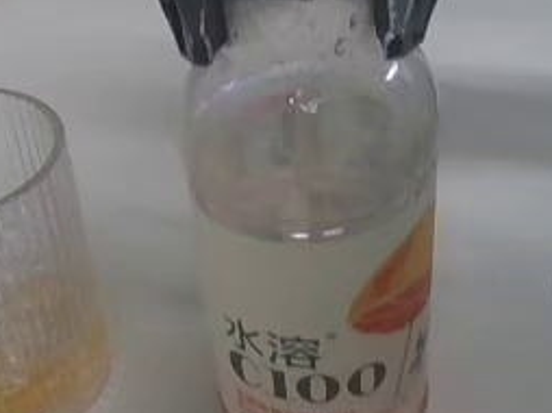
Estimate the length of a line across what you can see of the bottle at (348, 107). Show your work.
Real span ≈ 5.2 cm
Endpoints: (189, 111), (436, 105)
Span in the image = √((436 − 189)² + (111 − 105)²) = 247 px
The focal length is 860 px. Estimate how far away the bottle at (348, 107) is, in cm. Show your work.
Distance = focal length × real span / span in the image = 860 × 5.2 / 247 = 18.1 cm
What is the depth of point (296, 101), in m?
0.17
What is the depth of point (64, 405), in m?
0.27
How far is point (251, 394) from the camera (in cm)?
22.6
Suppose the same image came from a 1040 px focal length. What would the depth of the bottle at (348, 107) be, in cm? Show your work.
Distance = focal length × real span / span in the image = 1040 × 5.2 / 247 = 21.9 cm
